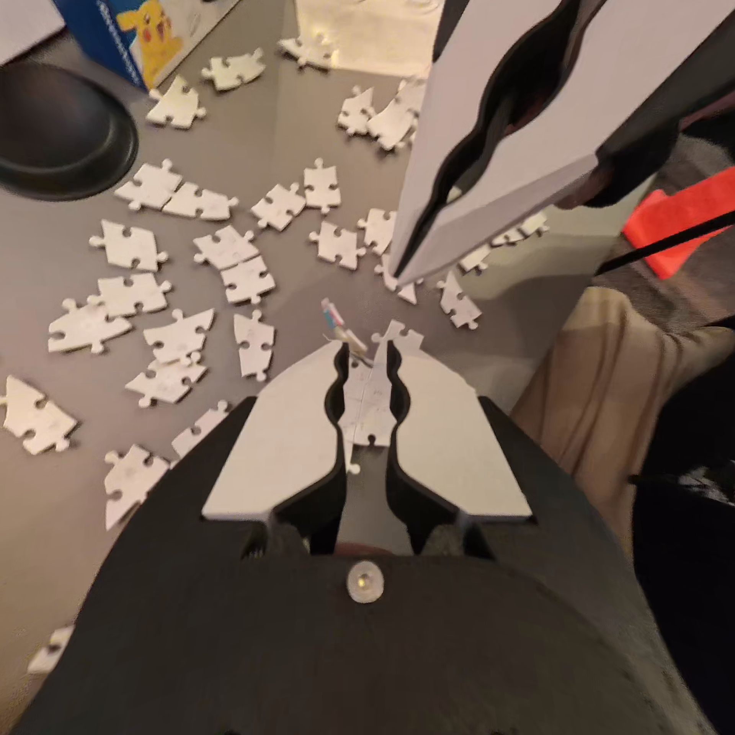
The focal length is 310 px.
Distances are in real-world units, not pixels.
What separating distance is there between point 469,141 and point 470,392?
7.7 cm

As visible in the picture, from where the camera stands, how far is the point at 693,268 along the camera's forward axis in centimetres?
128.9

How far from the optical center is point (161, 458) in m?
0.177

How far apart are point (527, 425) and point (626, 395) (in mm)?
90

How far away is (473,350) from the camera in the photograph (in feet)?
0.767

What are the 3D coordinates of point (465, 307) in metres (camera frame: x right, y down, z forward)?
(0.075, -0.046, 0.236)

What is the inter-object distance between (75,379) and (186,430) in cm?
6.7

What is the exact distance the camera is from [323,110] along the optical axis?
0.787ft

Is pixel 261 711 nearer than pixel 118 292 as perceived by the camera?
Yes

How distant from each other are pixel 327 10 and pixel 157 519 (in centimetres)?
38.0

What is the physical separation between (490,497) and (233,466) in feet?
0.191

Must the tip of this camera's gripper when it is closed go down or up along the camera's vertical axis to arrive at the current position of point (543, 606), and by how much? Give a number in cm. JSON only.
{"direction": "down", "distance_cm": 4.6}

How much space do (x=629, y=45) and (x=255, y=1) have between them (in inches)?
12.06

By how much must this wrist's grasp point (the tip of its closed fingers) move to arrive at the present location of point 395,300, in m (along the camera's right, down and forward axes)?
(0.020, -0.039, 0.084)

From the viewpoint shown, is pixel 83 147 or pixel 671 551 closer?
pixel 83 147

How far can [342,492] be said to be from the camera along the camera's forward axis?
0.246 feet

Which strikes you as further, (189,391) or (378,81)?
(378,81)

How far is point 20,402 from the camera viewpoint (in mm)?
165

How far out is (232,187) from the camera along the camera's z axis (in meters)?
0.214

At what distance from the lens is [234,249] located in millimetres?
204

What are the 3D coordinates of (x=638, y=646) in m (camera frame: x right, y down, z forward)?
(0.040, 0.041, 0.045)

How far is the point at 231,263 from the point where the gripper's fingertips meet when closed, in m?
0.121

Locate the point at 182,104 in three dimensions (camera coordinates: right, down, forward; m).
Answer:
(-0.128, -0.181, 0.213)

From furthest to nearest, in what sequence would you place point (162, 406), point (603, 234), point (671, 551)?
point (603, 234), point (671, 551), point (162, 406)

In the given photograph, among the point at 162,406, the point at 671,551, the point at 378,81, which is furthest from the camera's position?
the point at 378,81

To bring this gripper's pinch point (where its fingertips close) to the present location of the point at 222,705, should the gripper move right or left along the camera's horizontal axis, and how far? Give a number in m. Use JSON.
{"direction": "left", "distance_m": 0.018}

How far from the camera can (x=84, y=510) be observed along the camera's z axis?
0.545 feet
